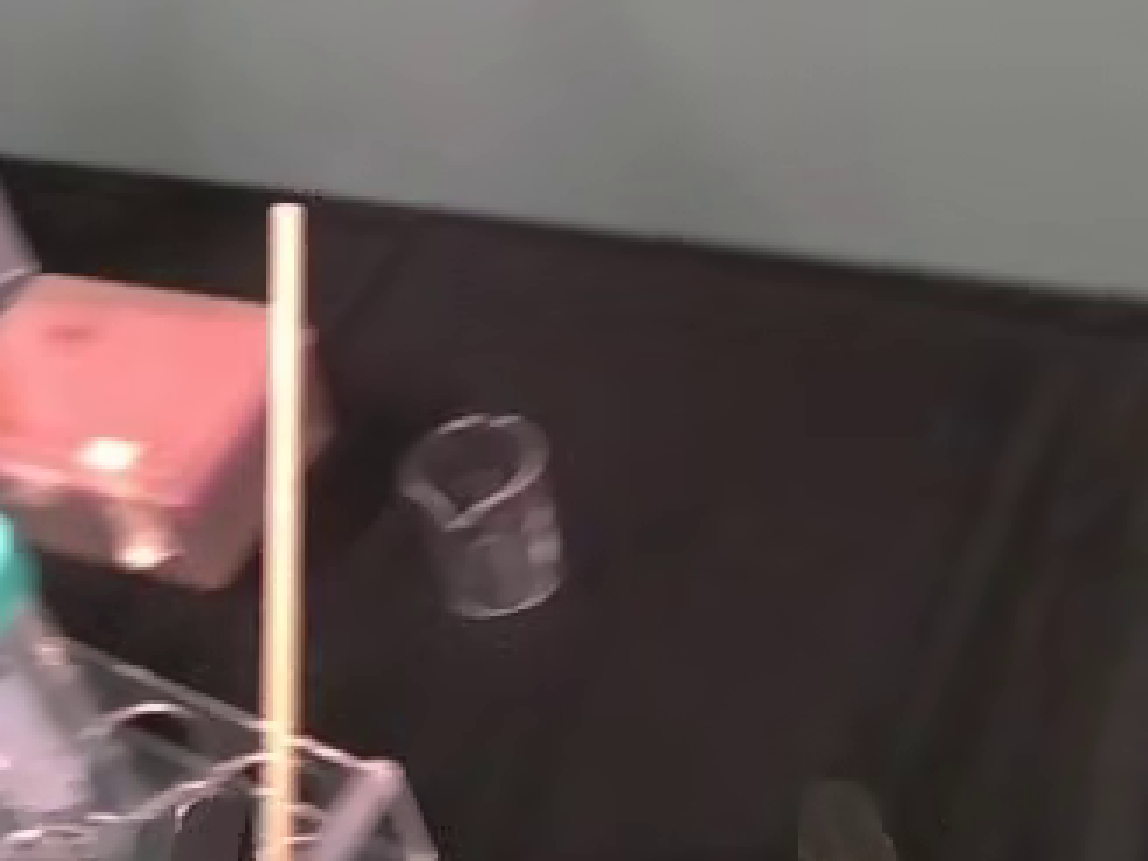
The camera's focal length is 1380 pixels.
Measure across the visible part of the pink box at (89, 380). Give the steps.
True span ≈ 9.6 cm
Edges: (65, 550), (103, 283)
Span in pixels = √((103 − 65)² + (550 − 283)²) = 270 px
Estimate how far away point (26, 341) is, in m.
0.480
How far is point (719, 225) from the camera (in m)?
0.886
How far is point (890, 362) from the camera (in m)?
0.471
